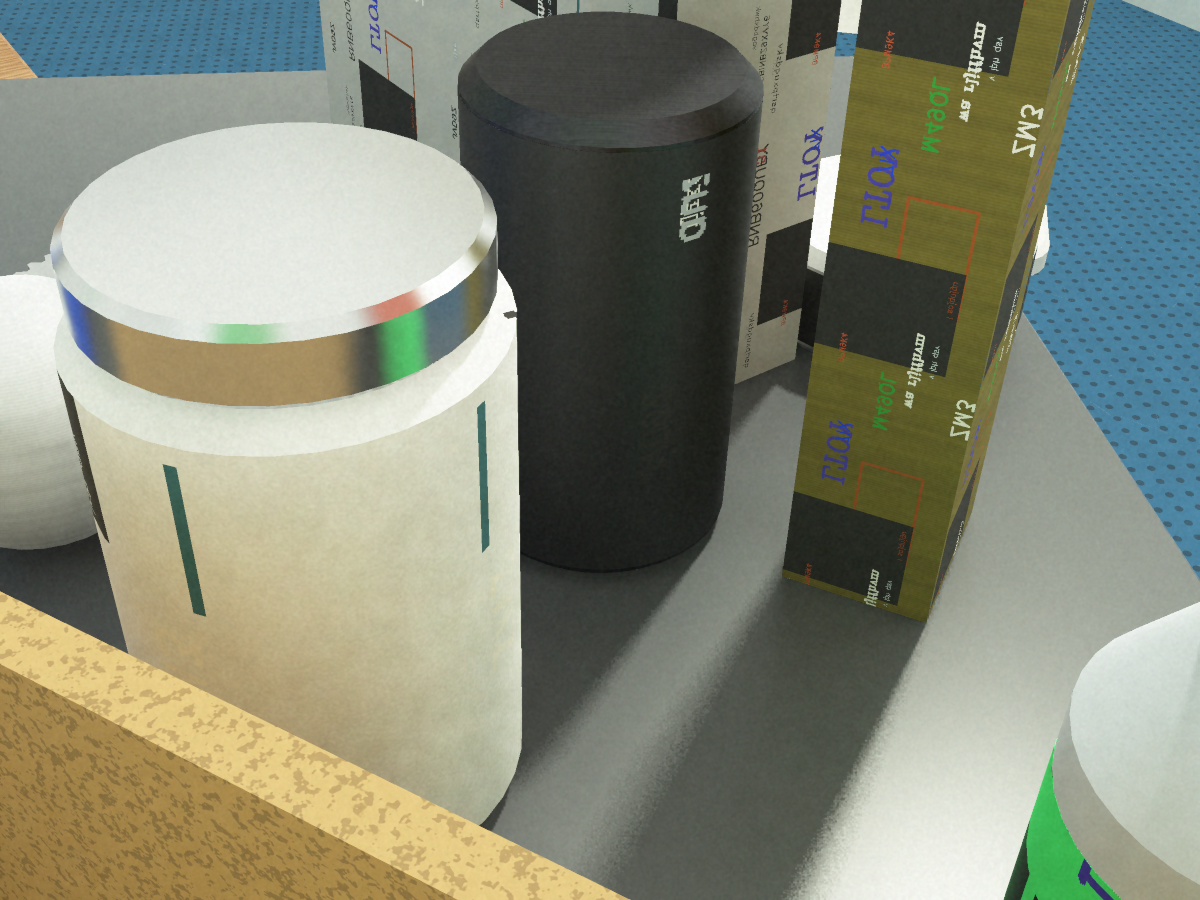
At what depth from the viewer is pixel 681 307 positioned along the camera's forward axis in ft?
1.023

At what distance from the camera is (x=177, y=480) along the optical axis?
218mm

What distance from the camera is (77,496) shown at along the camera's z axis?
1.088 ft

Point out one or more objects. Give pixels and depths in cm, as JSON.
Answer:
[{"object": "can", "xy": [618, 270], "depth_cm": 30.1}]

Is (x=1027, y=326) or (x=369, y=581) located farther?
(x=1027, y=326)

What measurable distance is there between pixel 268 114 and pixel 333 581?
377mm

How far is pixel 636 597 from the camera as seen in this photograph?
1.158ft

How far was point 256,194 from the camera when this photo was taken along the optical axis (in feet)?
0.772

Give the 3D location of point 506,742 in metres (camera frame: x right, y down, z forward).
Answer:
(-0.019, 0.059, 0.290)

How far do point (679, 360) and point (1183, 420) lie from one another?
1.788 metres

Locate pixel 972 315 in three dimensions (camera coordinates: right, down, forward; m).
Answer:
(0.077, -0.028, 0.296)

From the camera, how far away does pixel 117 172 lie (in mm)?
240

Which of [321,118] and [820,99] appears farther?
[321,118]

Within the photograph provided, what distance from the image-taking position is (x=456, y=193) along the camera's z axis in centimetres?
23.7

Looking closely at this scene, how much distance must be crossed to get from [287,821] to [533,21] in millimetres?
219

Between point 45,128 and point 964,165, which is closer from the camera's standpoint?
point 964,165

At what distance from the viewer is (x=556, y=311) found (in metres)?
0.309

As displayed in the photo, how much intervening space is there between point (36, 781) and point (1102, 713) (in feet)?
0.481
